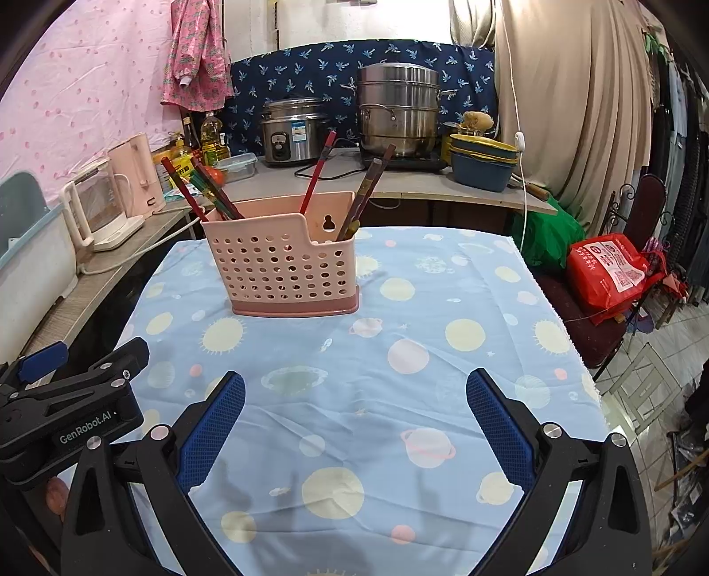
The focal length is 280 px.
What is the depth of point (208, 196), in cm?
24.8
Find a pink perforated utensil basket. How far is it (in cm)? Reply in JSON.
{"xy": [277, 265], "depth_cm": 31.5}
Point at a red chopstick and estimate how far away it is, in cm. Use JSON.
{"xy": [198, 211], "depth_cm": 27.1}
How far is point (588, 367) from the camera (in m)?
0.63
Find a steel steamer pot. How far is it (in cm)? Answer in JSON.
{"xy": [397, 96], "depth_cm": 64.9}
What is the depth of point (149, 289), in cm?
43.2
